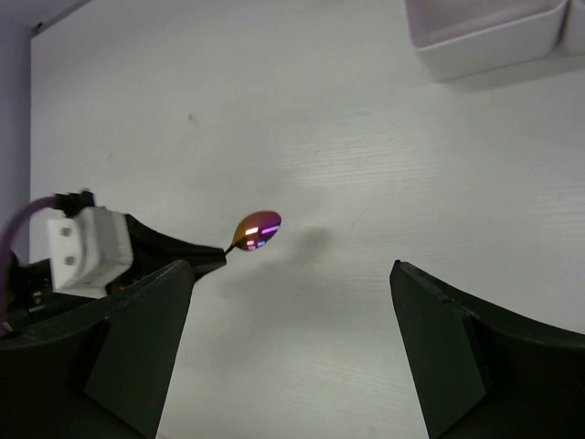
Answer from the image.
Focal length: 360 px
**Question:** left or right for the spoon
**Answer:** Left

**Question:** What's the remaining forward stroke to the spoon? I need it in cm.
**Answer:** 13.0 centimeters

